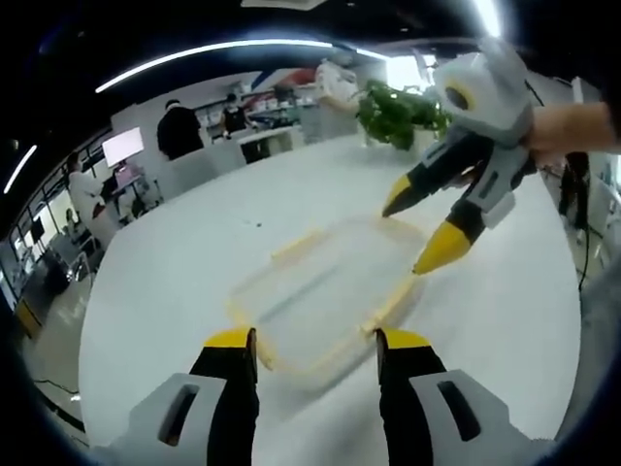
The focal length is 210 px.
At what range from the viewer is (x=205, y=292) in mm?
261

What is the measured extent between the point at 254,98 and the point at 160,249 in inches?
181.27

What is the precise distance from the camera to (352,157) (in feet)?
2.42

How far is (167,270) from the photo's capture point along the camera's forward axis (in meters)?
0.32

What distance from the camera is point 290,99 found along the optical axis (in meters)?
3.70

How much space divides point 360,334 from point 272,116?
15.385 ft

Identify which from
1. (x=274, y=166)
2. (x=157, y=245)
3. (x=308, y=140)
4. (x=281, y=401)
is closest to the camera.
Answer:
(x=281, y=401)

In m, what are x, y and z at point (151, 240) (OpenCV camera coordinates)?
(-0.467, 0.018, 0.447)

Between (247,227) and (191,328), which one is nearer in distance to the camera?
(191,328)

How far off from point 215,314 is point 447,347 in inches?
10.54

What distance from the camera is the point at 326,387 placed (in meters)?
0.14

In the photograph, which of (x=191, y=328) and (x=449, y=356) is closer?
(x=449, y=356)

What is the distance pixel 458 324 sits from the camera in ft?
0.53

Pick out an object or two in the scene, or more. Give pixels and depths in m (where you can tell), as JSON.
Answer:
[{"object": "potted plant", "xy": [398, 112], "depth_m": 0.526}, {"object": "round white table", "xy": [175, 272], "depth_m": 0.311}, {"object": "clear plastic food container", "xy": [325, 286]}]

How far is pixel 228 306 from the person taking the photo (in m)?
0.23

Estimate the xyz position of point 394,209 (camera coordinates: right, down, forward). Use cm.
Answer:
(8.1, -2.6, 20.3)

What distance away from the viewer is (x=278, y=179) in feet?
2.09

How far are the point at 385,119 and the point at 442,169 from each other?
526 millimetres
